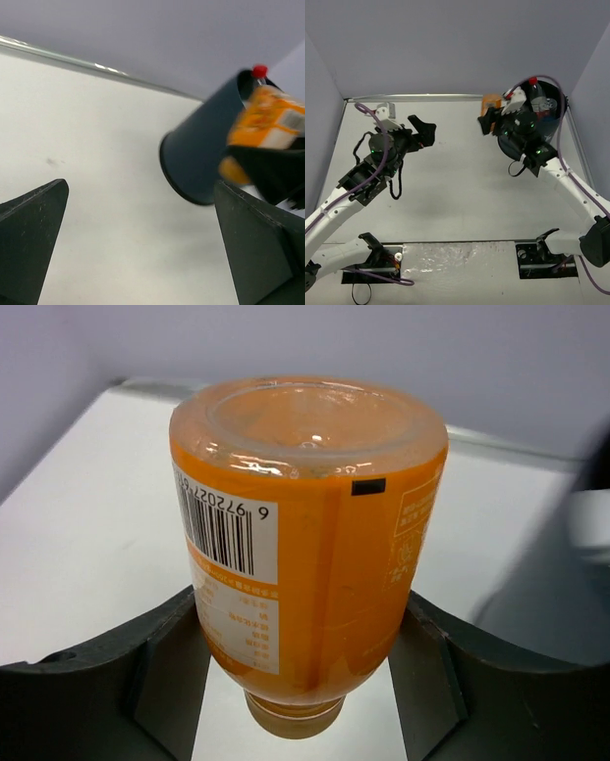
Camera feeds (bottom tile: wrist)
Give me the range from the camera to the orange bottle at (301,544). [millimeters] I'd estimate 71mm.
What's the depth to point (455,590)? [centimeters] Estimated at 43.2cm.
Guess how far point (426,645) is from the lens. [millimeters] Close to 93mm.
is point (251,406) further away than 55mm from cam Yes.
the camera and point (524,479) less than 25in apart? Yes.
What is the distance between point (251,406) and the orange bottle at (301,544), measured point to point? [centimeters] Roughly 3.9cm.
